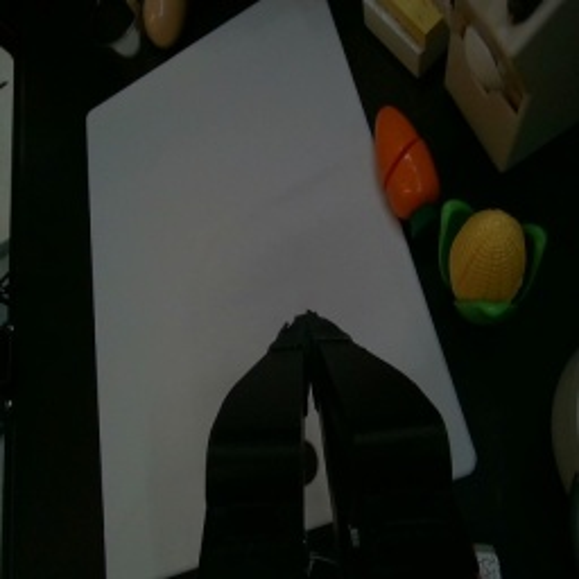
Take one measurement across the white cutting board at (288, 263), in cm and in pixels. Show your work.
True size ≈ 27.6 cm
Edge pixels: (96, 327), (399, 228)
Size in pixels = √((399 - 96)² + (327 - 228)²) = 319 px
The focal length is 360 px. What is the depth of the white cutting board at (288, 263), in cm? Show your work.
Distance from the camera = focal length × true size / size in pixels = 360 × 27.6 / 319 = 31.1 cm
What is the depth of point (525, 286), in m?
0.201
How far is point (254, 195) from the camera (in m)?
0.317
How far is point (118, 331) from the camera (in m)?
0.320
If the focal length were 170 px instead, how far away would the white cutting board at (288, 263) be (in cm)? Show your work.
Distance from the camera = focal length × true size / size in pixels = 170 × 27.6 / 319 = 14.7 cm
